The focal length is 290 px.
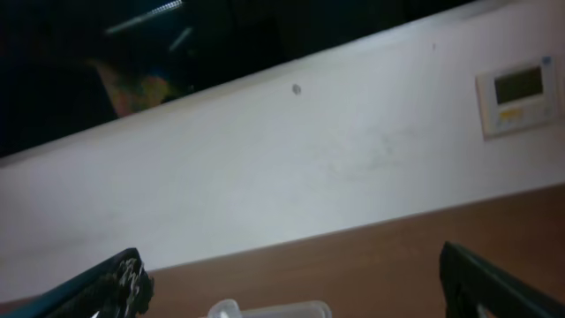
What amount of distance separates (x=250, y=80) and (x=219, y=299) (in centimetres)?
44.1

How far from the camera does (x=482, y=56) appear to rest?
542mm

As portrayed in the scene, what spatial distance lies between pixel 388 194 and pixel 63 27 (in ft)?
2.698

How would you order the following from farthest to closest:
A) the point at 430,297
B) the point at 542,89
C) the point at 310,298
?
the point at 542,89, the point at 310,298, the point at 430,297

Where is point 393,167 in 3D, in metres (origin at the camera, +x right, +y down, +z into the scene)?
(0.243, 0.020, 0.613)

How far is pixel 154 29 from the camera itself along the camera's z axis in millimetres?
621

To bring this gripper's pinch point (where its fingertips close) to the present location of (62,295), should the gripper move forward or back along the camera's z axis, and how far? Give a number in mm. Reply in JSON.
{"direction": "back", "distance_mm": 32}

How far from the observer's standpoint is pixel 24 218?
747 millimetres

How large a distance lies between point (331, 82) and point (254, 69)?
0.540ft

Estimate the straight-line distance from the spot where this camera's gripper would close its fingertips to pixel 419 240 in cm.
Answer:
52.7

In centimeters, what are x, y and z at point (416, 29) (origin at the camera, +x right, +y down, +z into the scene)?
(26.2, -24.7, 54.6)

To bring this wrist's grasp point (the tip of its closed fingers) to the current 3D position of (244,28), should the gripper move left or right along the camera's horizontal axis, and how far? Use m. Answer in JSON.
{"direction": "left", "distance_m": 0.074}

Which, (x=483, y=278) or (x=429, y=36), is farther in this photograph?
(x=429, y=36)

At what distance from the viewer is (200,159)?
65.6 cm

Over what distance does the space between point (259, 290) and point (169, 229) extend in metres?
0.296

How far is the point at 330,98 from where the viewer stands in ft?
1.961

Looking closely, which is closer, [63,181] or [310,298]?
[310,298]

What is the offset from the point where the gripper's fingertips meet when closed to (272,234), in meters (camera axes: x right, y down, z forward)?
(-0.018, 0.146, 0.583)

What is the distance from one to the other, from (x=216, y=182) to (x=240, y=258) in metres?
0.187

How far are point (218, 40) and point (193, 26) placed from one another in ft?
0.204

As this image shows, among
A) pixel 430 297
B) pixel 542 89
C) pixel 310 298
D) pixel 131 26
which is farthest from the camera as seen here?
pixel 131 26

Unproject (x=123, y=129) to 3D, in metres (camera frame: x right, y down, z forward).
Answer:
(-0.364, -0.066, 0.662)

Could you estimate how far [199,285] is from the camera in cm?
60.8

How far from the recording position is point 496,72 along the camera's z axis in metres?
0.541

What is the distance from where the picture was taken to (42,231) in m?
0.749

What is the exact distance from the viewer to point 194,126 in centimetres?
64.1
